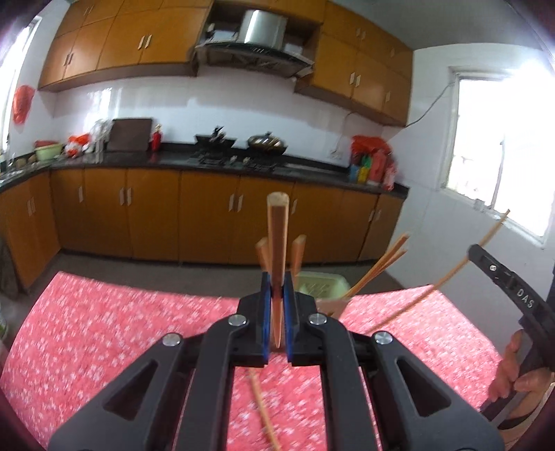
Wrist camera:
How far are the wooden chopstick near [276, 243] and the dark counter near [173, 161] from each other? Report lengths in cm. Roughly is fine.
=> 134 cm
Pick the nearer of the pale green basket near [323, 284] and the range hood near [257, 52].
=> The pale green basket
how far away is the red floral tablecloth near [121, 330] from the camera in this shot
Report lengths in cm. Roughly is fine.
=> 27 cm
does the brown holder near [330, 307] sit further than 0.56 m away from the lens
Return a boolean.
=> False
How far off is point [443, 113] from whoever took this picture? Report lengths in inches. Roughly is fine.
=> 48 in
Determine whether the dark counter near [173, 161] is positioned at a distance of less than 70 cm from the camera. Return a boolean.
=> False
